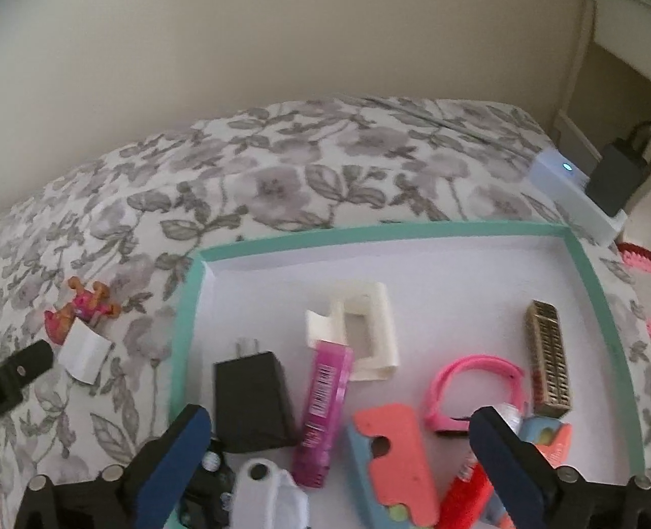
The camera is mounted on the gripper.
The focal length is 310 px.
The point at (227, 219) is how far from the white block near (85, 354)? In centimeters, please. 16.5 cm
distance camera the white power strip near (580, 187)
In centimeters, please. 21.8 cm
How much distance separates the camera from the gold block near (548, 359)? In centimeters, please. 13.8 cm
